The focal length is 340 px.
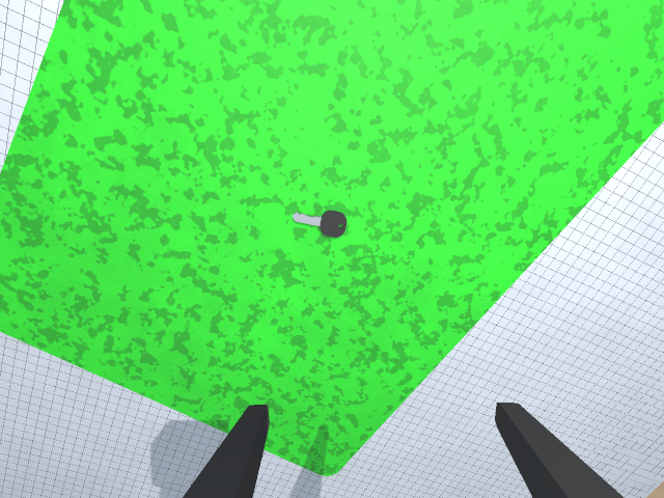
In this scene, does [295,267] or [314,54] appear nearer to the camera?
[314,54]

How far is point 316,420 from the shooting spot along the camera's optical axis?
1.194 feet

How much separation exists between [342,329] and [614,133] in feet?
0.924

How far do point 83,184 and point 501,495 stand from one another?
0.560 metres

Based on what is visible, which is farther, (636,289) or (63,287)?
(636,289)

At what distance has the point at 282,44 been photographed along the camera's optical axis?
0.244m

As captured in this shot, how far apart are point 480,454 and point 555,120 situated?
36.2cm

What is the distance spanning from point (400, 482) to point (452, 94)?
421 millimetres

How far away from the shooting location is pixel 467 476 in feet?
1.327

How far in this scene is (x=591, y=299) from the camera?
12.91 inches

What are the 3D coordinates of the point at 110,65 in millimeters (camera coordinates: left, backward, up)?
(159, -244, 132)

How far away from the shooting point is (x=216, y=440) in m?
0.370

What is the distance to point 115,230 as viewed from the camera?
0.936 ft

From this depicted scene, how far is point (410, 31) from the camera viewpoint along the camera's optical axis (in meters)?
0.244

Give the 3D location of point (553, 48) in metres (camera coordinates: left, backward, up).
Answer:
(-0.164, -0.251, 0.149)

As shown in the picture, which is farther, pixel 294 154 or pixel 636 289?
pixel 636 289

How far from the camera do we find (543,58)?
0.254m
